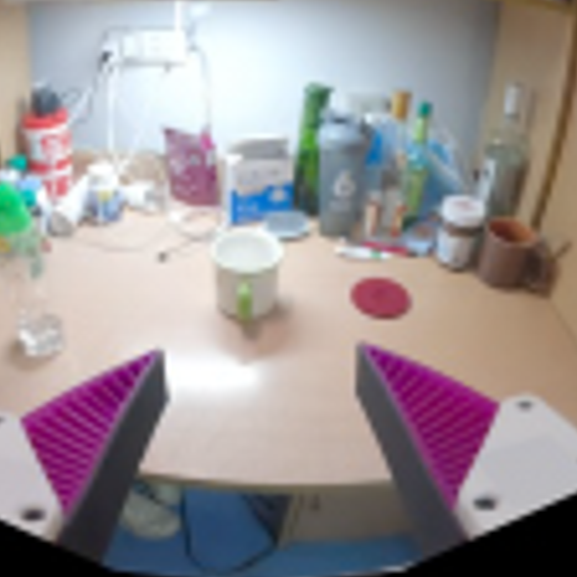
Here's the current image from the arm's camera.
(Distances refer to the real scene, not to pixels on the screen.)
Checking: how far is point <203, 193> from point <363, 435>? Taking depth into account, point <203, 193> and point <363, 435> are 0.551 metres apart.
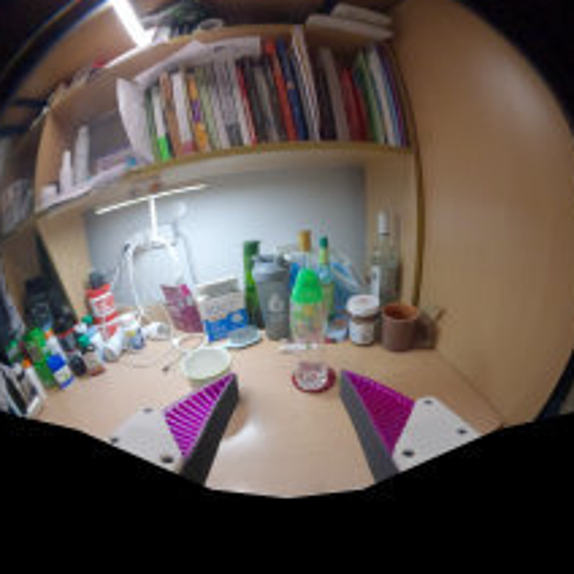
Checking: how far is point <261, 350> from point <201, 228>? Taking depth into account, point <261, 350> and point <201, 228> are 0.464 metres apart.
